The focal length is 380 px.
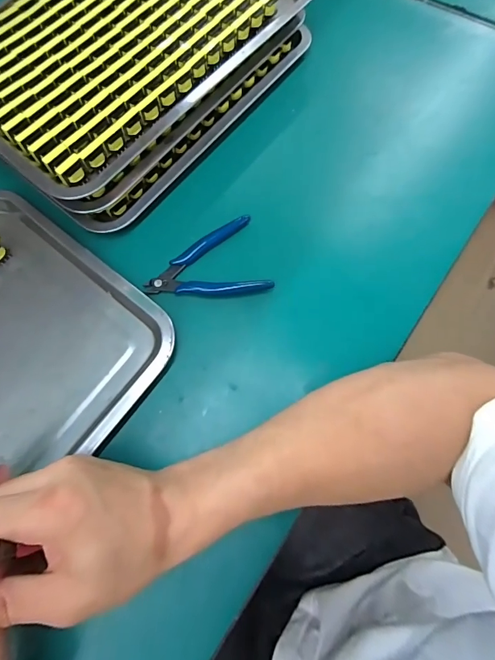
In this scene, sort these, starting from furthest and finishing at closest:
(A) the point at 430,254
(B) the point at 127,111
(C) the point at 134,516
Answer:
(A) the point at 430,254 > (B) the point at 127,111 > (C) the point at 134,516

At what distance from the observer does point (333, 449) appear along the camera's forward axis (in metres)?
0.271

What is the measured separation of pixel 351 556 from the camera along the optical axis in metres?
0.477

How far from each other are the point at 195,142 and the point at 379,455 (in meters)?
0.345

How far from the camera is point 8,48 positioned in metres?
0.348

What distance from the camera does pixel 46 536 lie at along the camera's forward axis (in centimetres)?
20.7

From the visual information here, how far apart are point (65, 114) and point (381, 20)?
1.428 ft

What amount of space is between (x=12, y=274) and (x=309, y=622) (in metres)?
0.463

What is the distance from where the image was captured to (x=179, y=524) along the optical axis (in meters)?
0.242

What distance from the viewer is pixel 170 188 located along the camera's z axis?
385 mm

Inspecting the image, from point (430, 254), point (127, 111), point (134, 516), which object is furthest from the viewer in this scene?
point (430, 254)

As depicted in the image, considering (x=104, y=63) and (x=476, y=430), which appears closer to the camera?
(x=476, y=430)

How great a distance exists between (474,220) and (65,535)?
0.425 meters

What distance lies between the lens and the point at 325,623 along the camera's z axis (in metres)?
0.438

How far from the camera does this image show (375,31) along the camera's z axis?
464mm

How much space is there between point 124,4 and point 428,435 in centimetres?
51.4

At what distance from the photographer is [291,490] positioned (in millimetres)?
263

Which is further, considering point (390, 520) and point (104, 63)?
point (390, 520)

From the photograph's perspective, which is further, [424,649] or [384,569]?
[384,569]

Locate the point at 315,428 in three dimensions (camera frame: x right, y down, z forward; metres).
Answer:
(0.043, 0.061, 0.277)

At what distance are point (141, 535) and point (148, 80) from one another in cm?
38.5

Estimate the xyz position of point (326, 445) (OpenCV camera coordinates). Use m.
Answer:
(0.049, 0.070, 0.271)

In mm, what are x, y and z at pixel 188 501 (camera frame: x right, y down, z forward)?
(-39, 100, 250)
